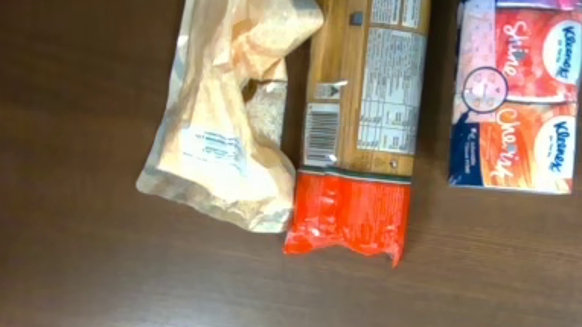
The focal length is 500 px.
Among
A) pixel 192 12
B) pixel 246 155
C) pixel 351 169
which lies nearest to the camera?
pixel 351 169

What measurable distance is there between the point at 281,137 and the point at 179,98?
0.286 feet

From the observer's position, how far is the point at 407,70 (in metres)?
0.33

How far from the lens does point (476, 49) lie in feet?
0.95

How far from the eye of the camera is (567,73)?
27.2 cm

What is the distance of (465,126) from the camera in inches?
11.58

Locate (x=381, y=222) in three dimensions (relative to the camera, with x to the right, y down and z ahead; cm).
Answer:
(6.3, 4.1, 33.6)

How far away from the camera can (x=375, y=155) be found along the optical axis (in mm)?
335

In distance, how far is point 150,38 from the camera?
43.4 centimetres

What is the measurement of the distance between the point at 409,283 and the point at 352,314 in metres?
0.05

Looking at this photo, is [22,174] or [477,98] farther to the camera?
[22,174]

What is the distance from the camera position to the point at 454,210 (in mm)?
347

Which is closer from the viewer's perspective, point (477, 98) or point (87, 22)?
point (477, 98)

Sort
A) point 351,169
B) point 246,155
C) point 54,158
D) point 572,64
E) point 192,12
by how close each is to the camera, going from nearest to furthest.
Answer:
1. point 572,64
2. point 351,169
3. point 246,155
4. point 192,12
5. point 54,158

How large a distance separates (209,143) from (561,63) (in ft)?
0.80

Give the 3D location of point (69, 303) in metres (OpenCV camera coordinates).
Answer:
(-0.196, 0.127, 0.465)

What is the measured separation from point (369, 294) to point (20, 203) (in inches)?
12.90

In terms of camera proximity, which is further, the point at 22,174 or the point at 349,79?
the point at 22,174

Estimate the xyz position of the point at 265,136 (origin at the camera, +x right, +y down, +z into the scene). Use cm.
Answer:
(-1.7, -2.0, 38.2)

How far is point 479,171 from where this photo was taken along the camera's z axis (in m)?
0.29

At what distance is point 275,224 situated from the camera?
36.8 cm

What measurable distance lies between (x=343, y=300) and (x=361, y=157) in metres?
0.12

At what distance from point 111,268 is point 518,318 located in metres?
0.34
